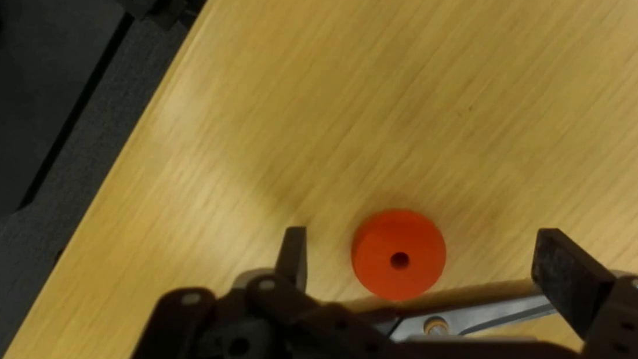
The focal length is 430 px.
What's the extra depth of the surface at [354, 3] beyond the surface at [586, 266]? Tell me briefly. Around 2.7 centimetres, I think.
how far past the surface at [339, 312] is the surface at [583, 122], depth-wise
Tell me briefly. by 6.4 centimetres
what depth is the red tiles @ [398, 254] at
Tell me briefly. 16.6 centimetres.
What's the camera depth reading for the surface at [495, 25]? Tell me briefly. Depth: 15.0 centimetres.
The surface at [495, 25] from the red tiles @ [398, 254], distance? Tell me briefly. Somewhere around 9.3 centimetres.
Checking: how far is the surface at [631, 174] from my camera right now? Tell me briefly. I'd say 16.4 centimetres.
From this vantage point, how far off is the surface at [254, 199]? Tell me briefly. 17.1 centimetres.
